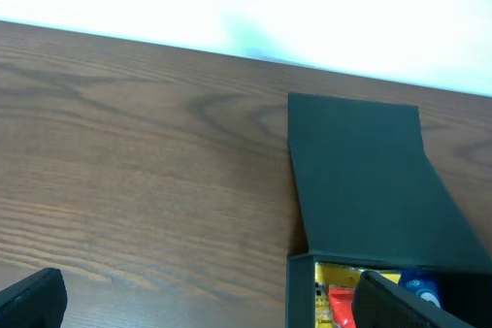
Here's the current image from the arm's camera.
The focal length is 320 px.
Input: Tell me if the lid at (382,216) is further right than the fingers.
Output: yes
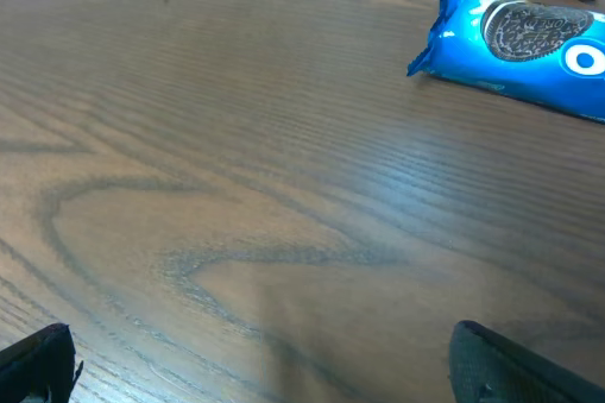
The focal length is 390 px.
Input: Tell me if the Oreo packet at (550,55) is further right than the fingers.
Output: yes
